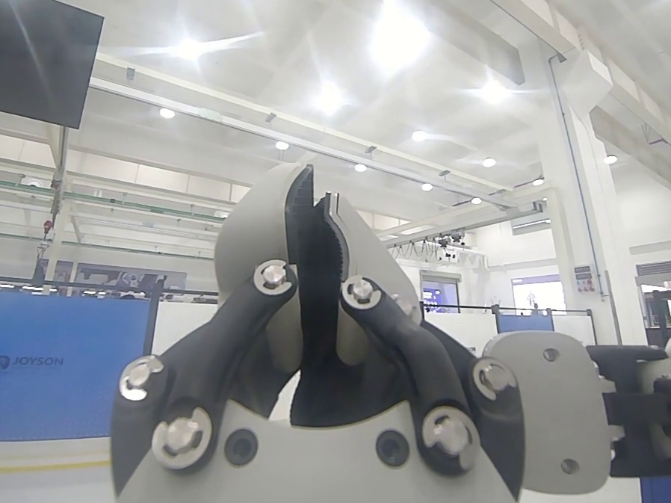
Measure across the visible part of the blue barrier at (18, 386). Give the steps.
True span: about 94.9 cm
Edge pixels: (14, 440), (26, 293)
Span in the image = sqrt((26 - 14)^2 + (440 - 293)^2) = 147 px
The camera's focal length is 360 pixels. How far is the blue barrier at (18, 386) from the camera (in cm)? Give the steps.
Distance from the camera = focal length * true span / span in the image = 360 * 94.9 / 147 = 232.4 cm
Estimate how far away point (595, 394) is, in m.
0.128
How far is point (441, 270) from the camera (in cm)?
806.1
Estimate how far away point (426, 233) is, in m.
8.184
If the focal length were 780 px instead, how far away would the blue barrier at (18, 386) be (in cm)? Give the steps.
Distance from the camera = focal length * true span / span in the image = 780 * 94.9 / 147 = 503.6 cm
